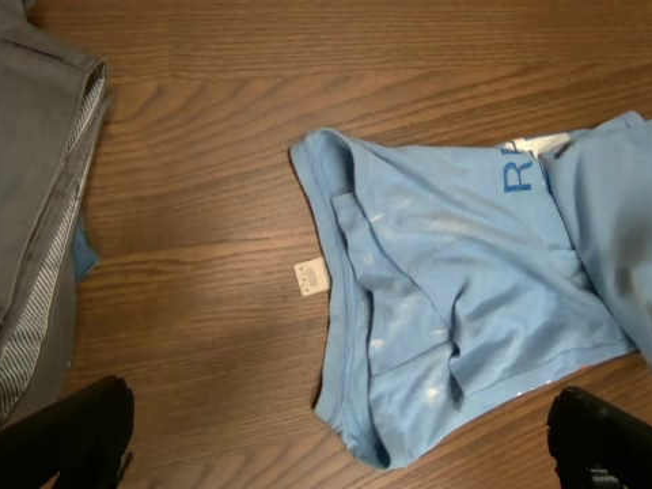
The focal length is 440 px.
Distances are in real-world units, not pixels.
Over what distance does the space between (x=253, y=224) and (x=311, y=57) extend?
0.144 meters

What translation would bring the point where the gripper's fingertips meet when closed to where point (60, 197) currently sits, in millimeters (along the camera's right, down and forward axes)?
(-161, -62, 172)

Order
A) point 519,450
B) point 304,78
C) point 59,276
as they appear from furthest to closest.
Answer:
point 519,450
point 304,78
point 59,276

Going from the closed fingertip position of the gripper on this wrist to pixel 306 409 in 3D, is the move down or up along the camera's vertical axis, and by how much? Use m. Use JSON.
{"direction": "down", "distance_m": 0.097}

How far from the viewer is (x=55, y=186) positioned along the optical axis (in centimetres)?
25.9

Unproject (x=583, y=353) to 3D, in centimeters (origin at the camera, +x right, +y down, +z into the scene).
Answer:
(24.1, 10.2, 40.1)

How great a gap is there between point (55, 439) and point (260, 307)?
0.891 ft

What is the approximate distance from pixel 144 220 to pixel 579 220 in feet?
1.251

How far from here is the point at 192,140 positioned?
337 mm

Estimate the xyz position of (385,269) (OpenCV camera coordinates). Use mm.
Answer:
(48, 20, 357)

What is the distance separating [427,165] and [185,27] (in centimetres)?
21.6

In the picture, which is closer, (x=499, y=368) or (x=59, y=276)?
(x=59, y=276)

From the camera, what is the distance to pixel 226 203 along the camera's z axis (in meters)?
0.341

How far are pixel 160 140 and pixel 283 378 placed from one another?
20.3 cm

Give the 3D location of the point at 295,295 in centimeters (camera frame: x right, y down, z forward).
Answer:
(-2.4, 4.0, 35.0)

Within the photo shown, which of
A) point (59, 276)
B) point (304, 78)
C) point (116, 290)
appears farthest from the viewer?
point (304, 78)

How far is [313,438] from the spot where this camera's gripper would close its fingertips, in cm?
28.2

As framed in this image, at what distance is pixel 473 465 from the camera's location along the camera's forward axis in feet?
1.244

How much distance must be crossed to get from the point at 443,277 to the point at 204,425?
8.69 inches

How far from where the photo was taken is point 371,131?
0.368m

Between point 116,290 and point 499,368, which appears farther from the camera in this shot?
point 499,368

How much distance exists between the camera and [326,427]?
35.3cm

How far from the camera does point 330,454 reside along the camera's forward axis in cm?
35.2

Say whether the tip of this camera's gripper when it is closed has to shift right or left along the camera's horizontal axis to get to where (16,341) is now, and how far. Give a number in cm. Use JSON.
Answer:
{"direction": "left", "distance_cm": 18.1}

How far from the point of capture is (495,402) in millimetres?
370

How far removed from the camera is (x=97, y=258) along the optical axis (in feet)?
1.005
